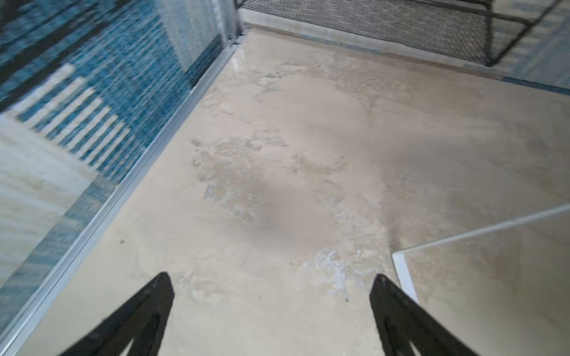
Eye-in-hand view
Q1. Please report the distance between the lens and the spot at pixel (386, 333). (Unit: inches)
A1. 3.4 in, roughly.

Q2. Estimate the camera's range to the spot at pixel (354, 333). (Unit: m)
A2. The camera is 0.180 m from the spot at pixel (354, 333).

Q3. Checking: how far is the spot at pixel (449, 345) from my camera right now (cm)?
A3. 6.1 cm from the camera.

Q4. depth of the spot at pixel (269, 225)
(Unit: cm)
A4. 22.6 cm, roughly.

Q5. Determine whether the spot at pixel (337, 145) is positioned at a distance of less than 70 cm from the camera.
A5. yes

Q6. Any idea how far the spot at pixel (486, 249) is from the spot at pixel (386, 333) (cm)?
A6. It comes to 21.2 cm.

